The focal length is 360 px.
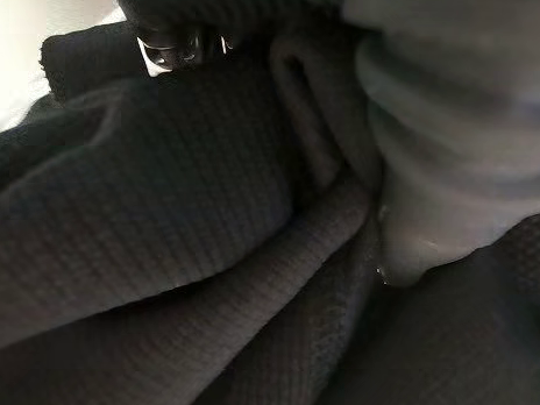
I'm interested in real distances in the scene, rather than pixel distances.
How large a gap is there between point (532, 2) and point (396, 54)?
0.065 ft

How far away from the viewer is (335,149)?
6.8 cm

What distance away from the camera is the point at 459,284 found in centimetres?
6.8

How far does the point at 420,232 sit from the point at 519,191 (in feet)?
0.053

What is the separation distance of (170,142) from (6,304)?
1.45 inches

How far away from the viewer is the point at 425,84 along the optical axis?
0.188 ft

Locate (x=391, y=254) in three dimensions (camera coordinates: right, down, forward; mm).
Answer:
(24, 10, 70)

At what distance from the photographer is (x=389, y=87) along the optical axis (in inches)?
2.40

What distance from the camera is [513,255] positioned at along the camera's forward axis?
0.223ft

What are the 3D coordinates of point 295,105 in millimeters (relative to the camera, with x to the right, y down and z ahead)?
(5, -18, 68)

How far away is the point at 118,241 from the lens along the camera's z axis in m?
0.061

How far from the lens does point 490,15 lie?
0.046 meters

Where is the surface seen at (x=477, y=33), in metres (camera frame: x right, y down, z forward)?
(0.028, -0.022, 0.049)

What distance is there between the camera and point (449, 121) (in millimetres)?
55

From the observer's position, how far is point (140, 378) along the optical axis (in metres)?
0.064

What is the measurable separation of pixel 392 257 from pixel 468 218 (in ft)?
0.050
